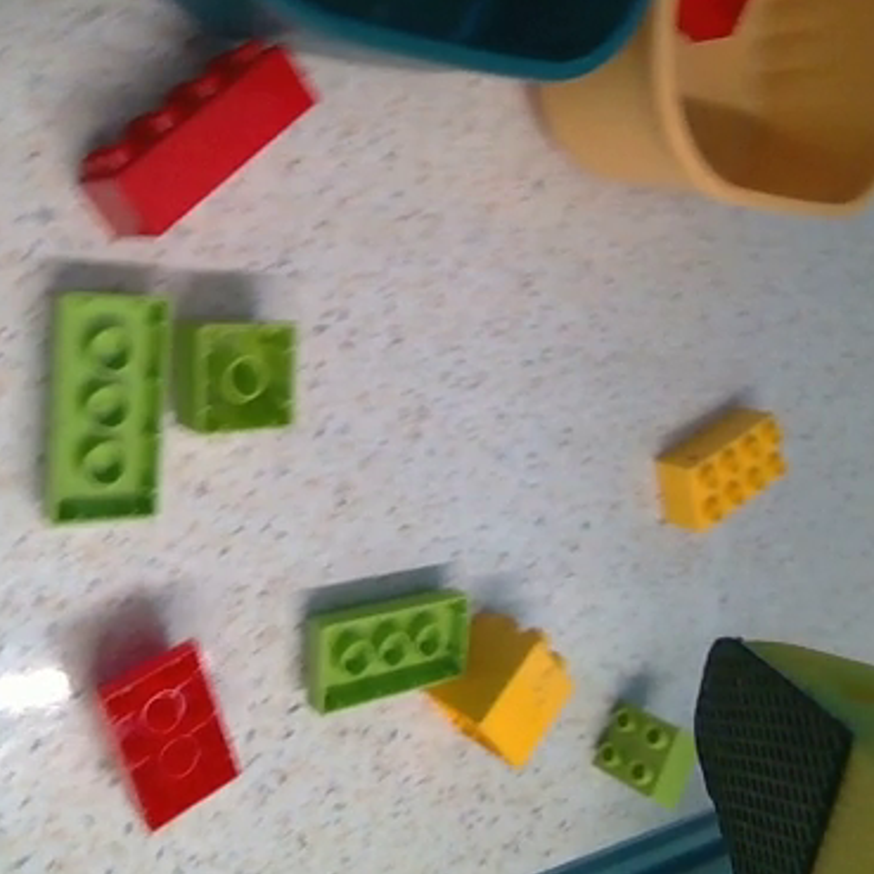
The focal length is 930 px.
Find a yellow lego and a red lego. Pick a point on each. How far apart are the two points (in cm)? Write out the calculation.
Yellow lego: at (512, 690), depth ≈ 32.8 cm
Red lego: at (169, 159), depth ≈ 23.8 cm
Offset across the image ≈ 20.2 cm
Depth offset = 32.8 - 23.8 = 9.0 cm
Total distance = √(offset across the image² + depth offset²) = √(20.2² + 9.0²) = 22.1 cm
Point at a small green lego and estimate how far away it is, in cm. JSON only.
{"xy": [401, 645], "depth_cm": 32.7}
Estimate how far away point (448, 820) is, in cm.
36.2
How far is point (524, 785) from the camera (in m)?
0.384
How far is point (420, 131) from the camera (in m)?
0.320
